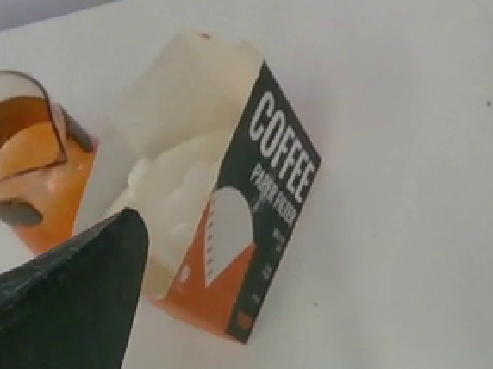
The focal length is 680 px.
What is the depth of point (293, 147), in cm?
40.8
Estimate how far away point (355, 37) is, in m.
0.508
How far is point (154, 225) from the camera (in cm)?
33.2
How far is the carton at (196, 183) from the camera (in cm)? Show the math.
True span: about 13.7 cm
Opposite edges: (149, 298), (253, 46)
Span in the image = sqrt((253 - 149)^2 + (298 - 46)^2) = 273 px
Distance from the camera = focal length * true span / span in the image = 680 * 13.7 / 273 = 34.1 cm
